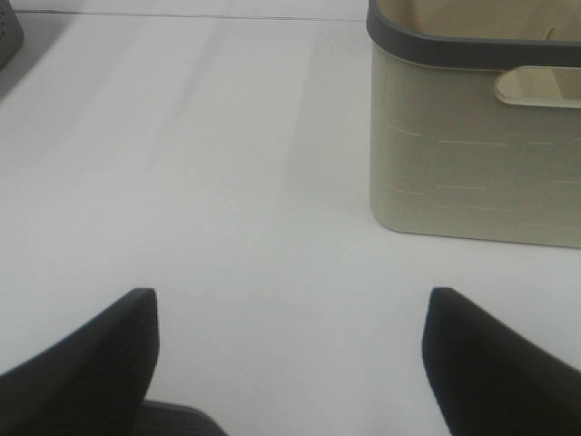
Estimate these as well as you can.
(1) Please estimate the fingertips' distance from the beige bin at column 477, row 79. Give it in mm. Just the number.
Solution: 220
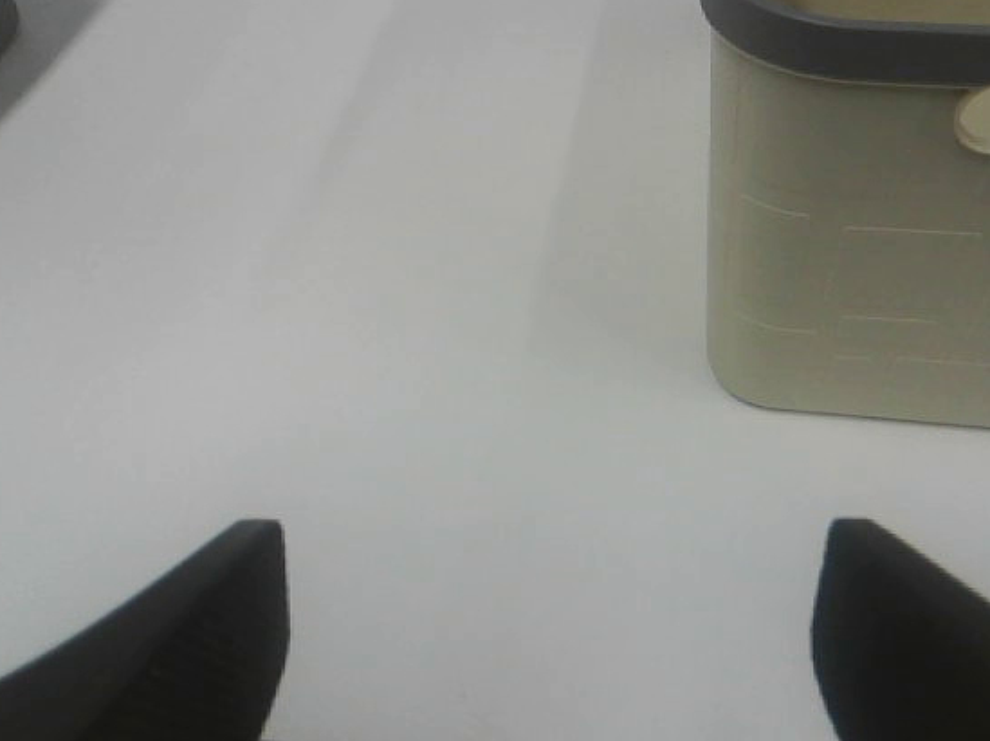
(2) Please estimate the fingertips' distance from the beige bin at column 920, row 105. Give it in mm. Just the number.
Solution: 220
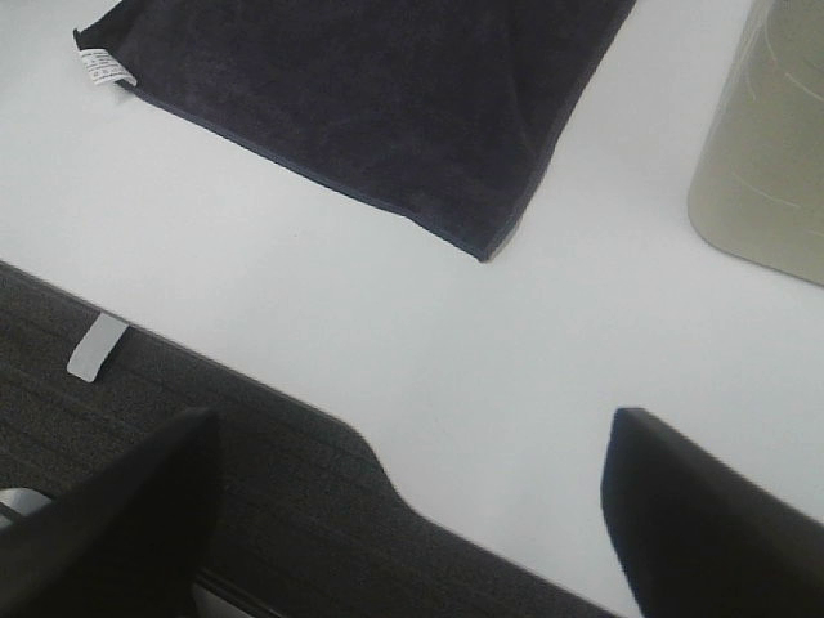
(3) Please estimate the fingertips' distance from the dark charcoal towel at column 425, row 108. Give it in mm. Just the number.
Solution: 340
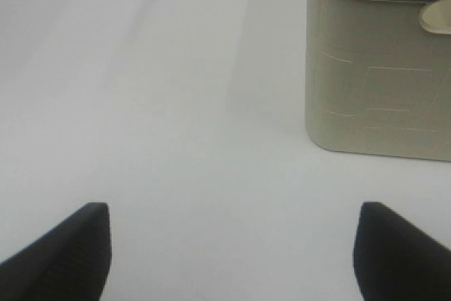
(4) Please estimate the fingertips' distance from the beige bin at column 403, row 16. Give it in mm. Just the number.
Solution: 223
